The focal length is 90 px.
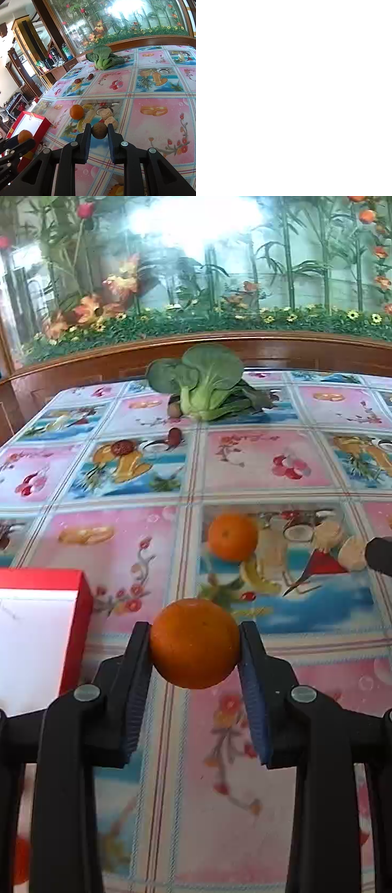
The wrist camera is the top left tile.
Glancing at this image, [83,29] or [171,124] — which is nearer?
[171,124]

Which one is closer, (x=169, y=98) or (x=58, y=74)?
(x=169, y=98)

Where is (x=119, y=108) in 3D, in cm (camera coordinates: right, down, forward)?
(4.4, 2.2, 19.0)

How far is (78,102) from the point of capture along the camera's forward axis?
0.27 metres

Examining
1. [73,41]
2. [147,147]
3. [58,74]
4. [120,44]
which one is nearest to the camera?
[147,147]

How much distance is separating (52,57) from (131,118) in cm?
194.8

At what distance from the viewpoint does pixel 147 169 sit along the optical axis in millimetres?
50

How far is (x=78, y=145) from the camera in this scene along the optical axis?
7.5 centimetres

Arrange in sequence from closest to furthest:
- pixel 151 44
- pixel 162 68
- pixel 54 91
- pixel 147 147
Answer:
pixel 147 147 < pixel 162 68 < pixel 54 91 < pixel 151 44

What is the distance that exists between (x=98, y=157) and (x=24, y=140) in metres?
0.13

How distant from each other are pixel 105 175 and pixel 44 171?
0.10m

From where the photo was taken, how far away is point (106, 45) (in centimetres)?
108.5

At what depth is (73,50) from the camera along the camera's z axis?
134.5cm

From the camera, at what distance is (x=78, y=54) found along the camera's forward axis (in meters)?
1.39

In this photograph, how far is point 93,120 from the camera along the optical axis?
19.6 cm

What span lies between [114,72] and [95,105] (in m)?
0.16

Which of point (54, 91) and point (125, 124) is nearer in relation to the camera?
point (125, 124)

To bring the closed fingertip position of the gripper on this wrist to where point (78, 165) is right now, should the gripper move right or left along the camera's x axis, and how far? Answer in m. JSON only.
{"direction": "left", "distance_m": 0.036}

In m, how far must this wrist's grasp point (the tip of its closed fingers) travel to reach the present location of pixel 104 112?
0.06

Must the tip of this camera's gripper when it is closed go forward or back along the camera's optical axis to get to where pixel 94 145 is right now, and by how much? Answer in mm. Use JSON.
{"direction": "forward", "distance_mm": 21}

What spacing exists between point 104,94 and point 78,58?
1355mm

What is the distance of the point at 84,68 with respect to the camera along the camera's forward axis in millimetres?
524

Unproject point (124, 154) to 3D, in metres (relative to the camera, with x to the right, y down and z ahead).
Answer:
(0.023, 0.048, 0.067)

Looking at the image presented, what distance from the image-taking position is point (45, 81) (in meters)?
1.99

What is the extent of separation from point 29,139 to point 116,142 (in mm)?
133

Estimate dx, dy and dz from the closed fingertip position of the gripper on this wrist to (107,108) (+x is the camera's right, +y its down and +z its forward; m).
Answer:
(0.017, -0.020, 0.055)

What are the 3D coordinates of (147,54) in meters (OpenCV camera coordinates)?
(0.214, -0.195, 0.335)
